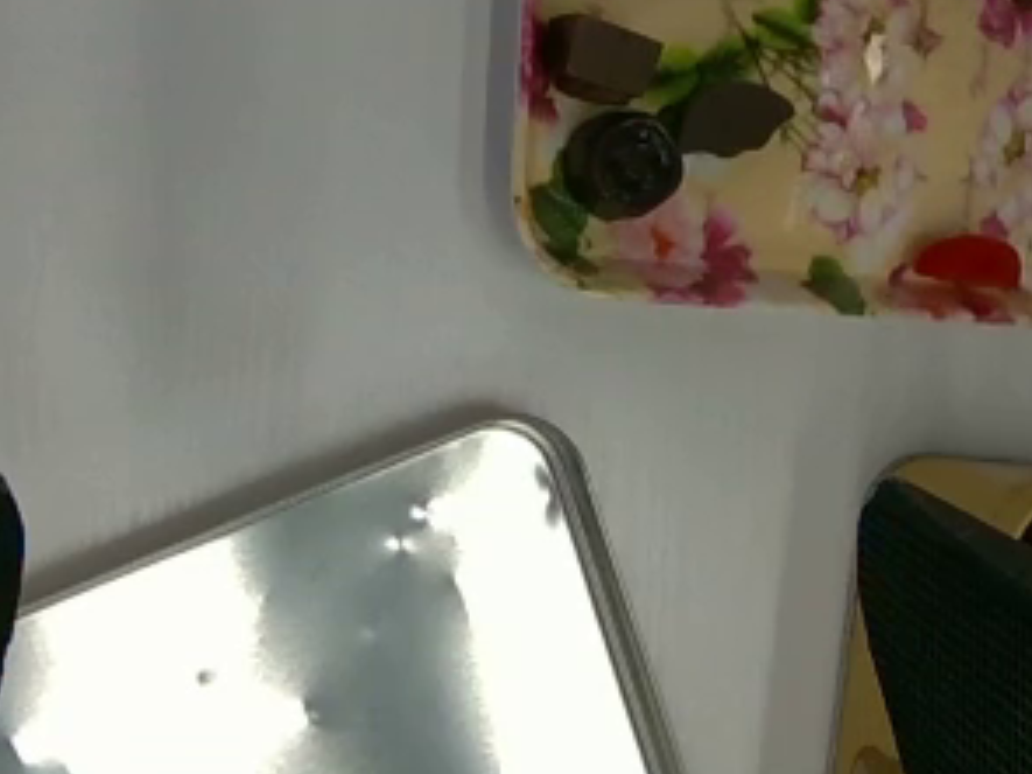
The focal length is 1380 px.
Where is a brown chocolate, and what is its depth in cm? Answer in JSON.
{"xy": [599, 61], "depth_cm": 32.3}
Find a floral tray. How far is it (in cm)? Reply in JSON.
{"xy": [960, 113], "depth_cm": 38.0}
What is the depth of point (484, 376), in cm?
34.2
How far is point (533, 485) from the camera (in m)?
0.35
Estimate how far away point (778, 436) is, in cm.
37.2
